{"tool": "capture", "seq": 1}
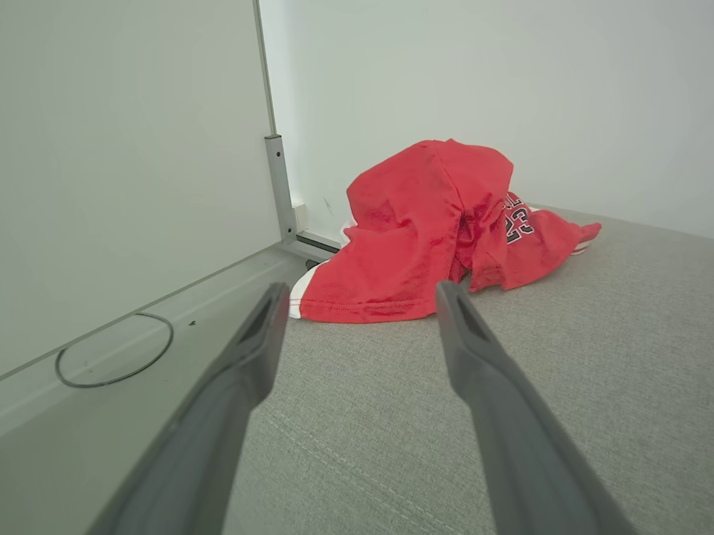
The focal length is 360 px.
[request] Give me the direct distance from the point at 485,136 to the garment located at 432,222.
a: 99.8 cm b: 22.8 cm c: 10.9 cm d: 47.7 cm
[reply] d
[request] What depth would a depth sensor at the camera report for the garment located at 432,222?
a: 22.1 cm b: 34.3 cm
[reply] b
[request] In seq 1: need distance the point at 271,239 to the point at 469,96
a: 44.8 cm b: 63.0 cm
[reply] b
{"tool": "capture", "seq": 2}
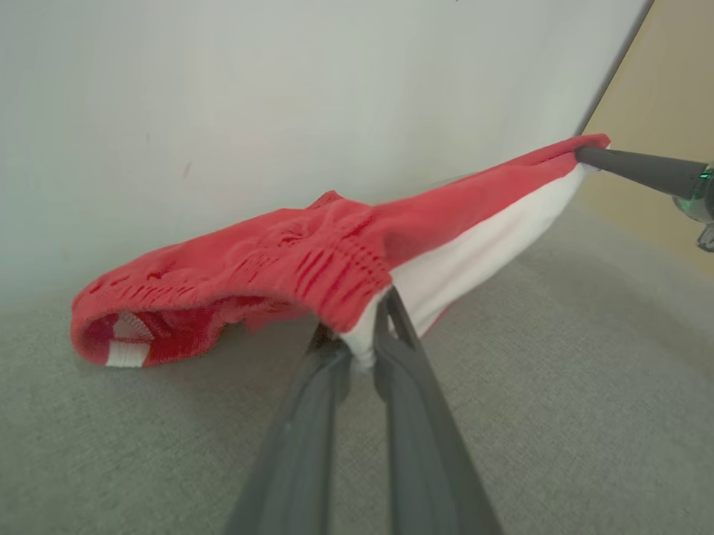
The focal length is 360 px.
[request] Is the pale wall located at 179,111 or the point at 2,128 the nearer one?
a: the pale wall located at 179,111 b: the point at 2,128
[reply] b
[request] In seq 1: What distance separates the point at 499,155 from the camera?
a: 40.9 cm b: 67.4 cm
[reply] a
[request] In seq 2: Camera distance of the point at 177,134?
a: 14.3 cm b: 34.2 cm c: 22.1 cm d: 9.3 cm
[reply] b
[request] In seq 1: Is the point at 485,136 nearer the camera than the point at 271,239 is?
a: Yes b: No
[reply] a
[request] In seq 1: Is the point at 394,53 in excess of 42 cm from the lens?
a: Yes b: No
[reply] a
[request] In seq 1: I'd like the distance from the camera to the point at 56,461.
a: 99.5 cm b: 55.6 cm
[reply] b
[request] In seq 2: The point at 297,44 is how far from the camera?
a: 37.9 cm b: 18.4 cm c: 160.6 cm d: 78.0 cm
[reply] a
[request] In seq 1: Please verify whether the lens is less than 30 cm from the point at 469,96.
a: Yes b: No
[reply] b
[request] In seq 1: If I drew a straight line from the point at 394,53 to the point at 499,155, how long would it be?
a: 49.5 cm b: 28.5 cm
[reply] a
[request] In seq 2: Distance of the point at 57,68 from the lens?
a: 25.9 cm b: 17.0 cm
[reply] a
